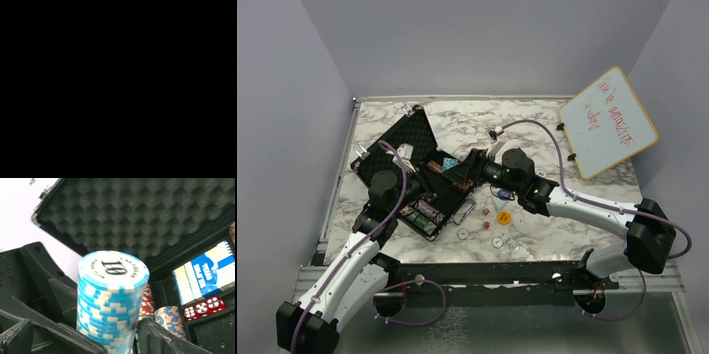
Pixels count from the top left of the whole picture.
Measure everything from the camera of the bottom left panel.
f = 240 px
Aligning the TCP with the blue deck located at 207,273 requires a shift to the right.
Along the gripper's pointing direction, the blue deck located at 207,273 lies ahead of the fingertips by 6.3 in.
